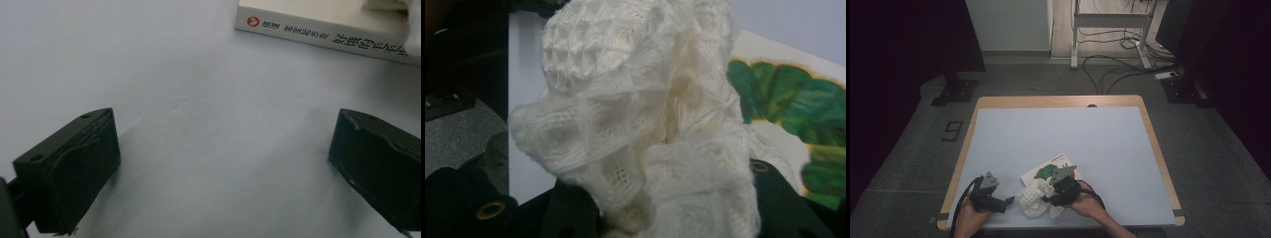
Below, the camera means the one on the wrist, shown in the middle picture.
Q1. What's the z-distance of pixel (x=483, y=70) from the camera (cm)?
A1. Its depth is about 27.8 cm.

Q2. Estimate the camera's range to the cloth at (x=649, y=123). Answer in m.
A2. Its depth is about 0.068 m.

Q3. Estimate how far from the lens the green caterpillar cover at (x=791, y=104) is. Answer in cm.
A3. Maybe 11.8 cm.

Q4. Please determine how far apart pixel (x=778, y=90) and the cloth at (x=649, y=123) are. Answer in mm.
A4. Somewhere around 97 mm.

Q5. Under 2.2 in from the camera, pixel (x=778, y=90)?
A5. No.

